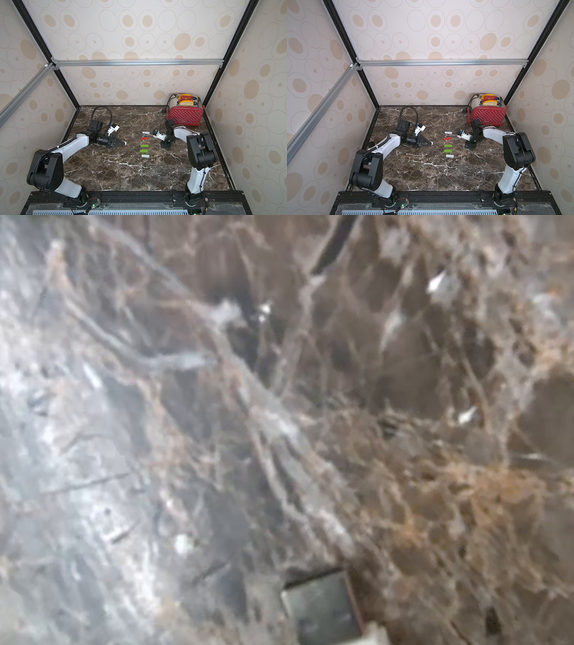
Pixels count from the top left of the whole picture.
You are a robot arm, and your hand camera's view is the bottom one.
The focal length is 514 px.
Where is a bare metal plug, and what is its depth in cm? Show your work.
Position in the image: (320, 611)
Edges: (293, 621), (355, 602)
Size in the image = √((355 - 293)² + (621 - 602)²) = 65 px
Physical size ≈ 1.2 cm
Distance = focal length × physical size / size in the image = 514 × 1.2 / 65 = 9.5 cm
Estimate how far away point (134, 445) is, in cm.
9.3
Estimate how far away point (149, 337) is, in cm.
9.0
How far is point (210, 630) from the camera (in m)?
0.097
